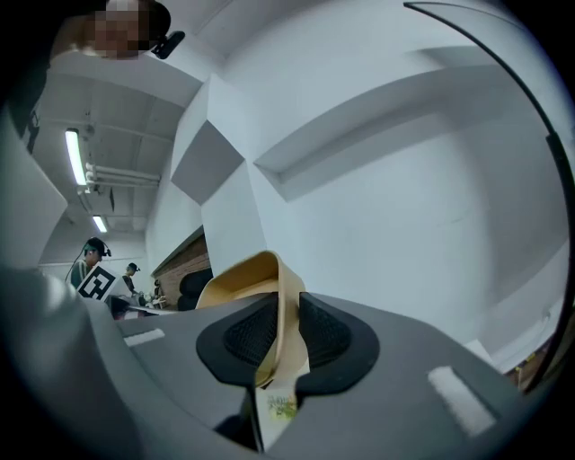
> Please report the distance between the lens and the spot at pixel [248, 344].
2.6 in
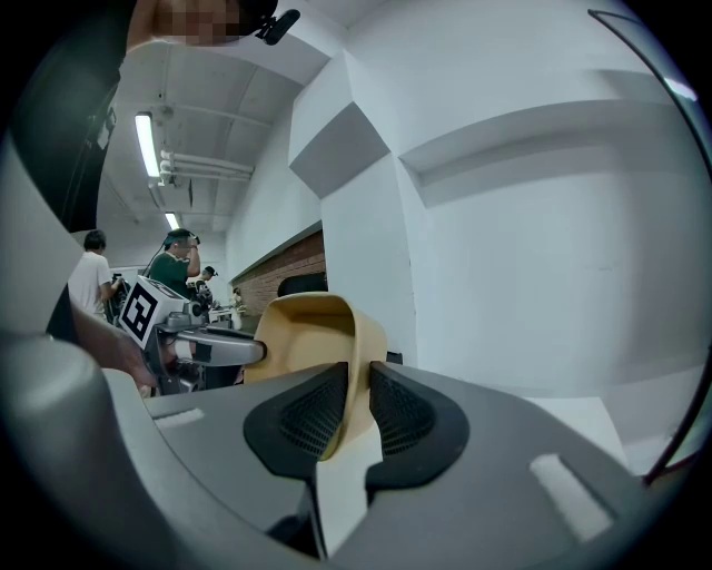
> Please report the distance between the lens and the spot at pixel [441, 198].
21.4 in
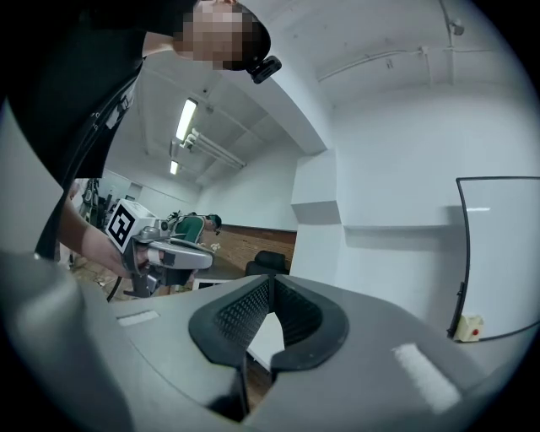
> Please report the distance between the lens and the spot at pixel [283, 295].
3.6 in
